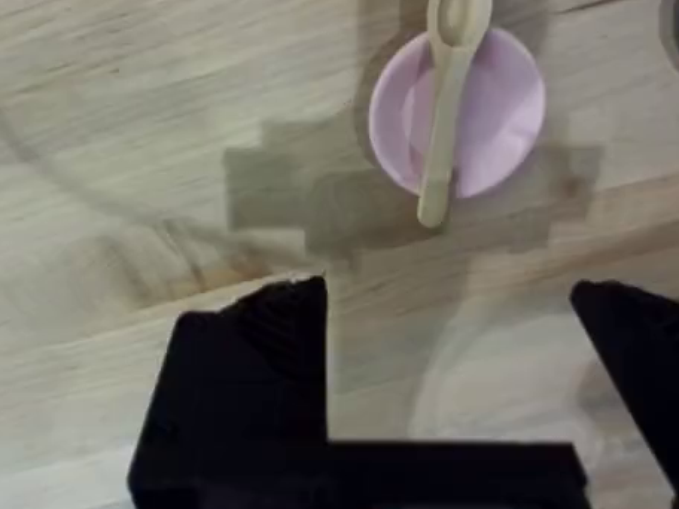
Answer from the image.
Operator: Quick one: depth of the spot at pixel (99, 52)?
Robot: 228 mm
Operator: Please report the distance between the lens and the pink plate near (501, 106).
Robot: 248 mm
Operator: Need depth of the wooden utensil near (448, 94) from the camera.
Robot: 232 mm
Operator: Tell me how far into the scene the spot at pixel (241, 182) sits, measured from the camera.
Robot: 261 mm
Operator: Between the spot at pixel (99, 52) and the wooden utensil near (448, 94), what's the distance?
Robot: 149 mm
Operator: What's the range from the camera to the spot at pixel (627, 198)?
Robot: 283 mm
